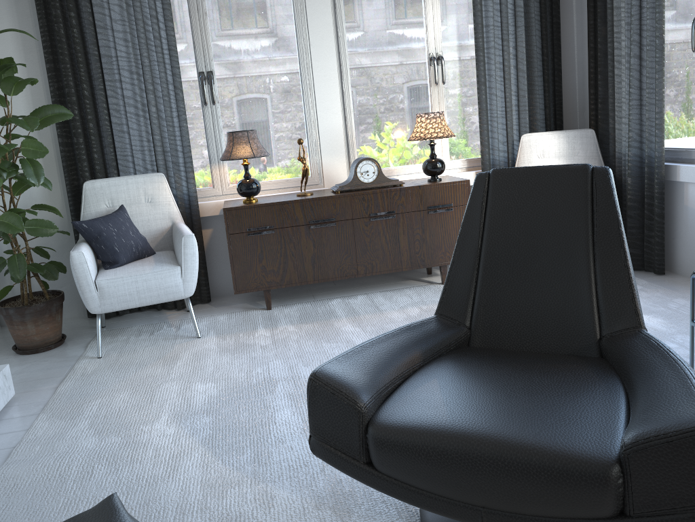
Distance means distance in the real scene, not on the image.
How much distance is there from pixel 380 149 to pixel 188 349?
175cm

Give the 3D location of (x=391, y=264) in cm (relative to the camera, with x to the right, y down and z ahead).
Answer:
(25, 16, 344)

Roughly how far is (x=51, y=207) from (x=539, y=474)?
112 inches

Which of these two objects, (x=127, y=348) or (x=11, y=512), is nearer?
(x=11, y=512)

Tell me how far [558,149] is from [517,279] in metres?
2.26

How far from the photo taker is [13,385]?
250 cm

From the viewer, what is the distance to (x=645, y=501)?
3.45 feet

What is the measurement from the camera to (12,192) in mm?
3071

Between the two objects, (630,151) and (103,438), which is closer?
(103,438)

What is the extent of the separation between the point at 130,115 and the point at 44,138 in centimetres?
54

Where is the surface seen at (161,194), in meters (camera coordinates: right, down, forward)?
(-1.04, -0.24, 3.37)

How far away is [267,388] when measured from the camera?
234cm

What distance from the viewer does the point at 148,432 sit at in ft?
6.86

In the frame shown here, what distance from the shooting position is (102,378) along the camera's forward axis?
2618 mm

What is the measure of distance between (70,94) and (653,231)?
3314 mm

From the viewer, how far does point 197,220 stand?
3560mm

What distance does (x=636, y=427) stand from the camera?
107cm

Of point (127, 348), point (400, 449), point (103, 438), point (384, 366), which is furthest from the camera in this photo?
point (127, 348)

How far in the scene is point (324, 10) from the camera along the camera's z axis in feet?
11.9

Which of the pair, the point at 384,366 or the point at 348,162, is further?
the point at 348,162

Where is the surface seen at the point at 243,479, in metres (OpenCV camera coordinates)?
(-0.30, 0.71, 1.75)

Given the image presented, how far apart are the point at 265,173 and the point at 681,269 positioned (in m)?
2.45

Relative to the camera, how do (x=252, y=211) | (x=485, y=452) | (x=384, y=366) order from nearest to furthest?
1. (x=485, y=452)
2. (x=384, y=366)
3. (x=252, y=211)
